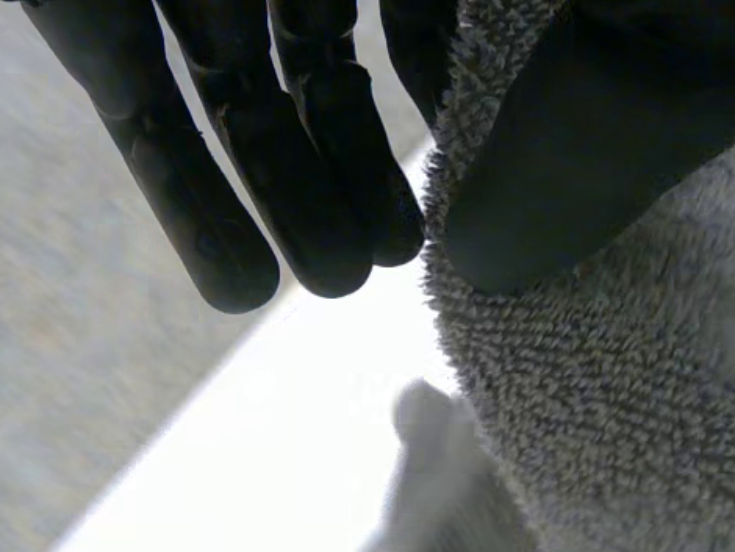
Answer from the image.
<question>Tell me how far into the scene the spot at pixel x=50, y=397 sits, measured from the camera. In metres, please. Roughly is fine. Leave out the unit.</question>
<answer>0.63</answer>
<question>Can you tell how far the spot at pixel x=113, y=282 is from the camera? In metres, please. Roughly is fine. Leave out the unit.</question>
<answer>0.64</answer>
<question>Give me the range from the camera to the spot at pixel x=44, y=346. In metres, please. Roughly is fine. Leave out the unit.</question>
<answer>0.63</answer>
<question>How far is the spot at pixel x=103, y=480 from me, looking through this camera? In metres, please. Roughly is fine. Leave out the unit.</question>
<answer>0.66</answer>
